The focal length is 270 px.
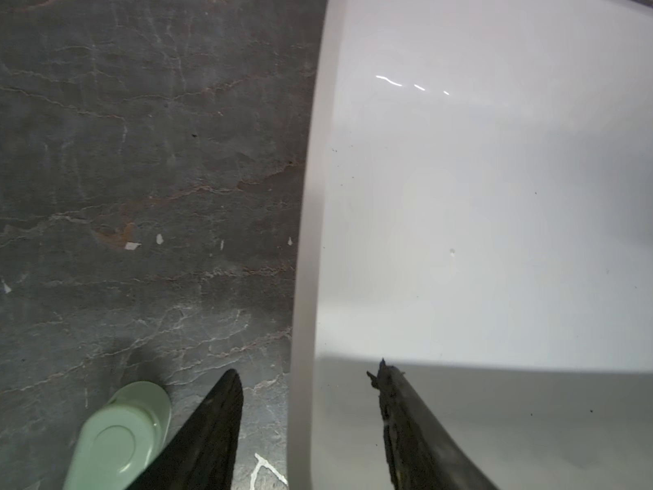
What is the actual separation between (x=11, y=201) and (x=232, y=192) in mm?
110

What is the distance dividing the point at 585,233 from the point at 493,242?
0.257 feet

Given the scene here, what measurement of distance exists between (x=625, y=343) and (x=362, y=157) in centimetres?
22.5

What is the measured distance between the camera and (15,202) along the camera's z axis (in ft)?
0.431

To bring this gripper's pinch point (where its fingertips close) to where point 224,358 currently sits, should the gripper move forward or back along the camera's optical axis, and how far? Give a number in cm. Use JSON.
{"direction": "forward", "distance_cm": 5.3}

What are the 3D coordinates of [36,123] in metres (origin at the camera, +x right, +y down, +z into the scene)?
(-0.156, -0.061, 0.136)

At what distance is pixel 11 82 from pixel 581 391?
0.386m

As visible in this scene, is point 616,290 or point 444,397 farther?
point 616,290

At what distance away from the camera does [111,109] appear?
145 millimetres

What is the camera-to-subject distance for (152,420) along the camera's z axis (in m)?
0.119

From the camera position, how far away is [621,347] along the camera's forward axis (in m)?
0.208

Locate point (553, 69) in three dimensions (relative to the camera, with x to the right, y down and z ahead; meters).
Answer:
(0.141, -0.103, 0.175)

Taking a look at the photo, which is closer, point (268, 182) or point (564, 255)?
point (268, 182)

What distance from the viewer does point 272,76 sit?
0.169 meters

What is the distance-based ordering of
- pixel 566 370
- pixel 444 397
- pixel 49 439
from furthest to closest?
pixel 566 370 > pixel 444 397 > pixel 49 439

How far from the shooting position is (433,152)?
0.182m

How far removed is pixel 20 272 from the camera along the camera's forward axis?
130 millimetres

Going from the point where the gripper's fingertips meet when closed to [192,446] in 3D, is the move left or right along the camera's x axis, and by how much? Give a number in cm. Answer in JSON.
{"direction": "left", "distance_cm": 2.6}

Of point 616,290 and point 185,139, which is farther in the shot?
point 616,290

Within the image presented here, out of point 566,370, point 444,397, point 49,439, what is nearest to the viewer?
point 49,439

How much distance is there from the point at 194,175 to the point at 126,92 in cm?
5.9

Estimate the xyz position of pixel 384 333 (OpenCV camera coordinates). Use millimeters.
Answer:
(34, 49, 168)

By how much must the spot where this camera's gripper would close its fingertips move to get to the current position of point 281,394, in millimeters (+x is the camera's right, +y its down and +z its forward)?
(-20, 31, 58)

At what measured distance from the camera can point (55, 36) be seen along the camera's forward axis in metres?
0.141

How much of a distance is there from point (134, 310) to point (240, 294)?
0.055 meters

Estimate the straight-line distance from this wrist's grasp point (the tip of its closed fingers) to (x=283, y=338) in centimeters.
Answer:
6.4

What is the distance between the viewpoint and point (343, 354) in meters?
0.163
